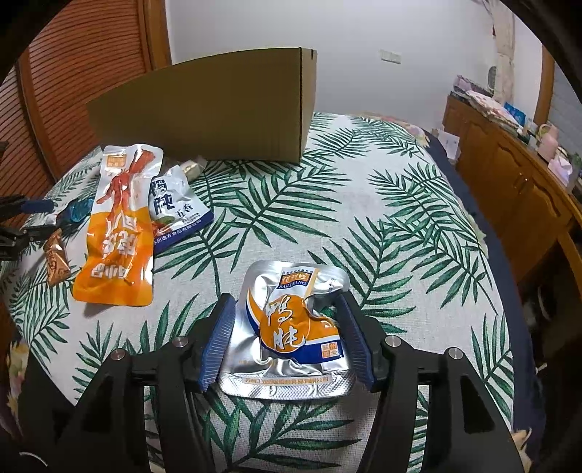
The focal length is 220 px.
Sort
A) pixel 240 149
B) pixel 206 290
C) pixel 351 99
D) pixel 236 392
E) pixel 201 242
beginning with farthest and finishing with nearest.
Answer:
pixel 351 99, pixel 240 149, pixel 201 242, pixel 206 290, pixel 236 392

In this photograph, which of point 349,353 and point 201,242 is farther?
point 201,242

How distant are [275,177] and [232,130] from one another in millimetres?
71

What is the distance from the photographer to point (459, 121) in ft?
3.965

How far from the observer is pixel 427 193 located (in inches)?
7.71

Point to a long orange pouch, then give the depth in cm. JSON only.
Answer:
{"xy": [116, 233], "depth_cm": 13.4}

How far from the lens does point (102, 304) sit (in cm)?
12.1

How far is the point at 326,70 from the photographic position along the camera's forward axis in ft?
4.758

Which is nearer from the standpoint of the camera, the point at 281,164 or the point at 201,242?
the point at 201,242

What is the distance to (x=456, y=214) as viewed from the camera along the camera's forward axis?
177 millimetres

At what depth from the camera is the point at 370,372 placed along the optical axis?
0.066 metres

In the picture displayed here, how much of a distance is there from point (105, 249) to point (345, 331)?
168 millimetres

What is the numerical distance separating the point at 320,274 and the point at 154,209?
14.1 cm

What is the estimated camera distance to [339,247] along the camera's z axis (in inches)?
6.10

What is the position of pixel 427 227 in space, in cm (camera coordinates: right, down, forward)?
(12.4, -1.2, 16.6)

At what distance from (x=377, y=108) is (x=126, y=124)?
2.046 meters

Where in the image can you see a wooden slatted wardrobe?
(84,47)

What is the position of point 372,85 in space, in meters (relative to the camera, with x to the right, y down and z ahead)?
(0.752, -1.335, 1.475)

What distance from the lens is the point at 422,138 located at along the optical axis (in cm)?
95.1

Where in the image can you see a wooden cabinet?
(509, 175)
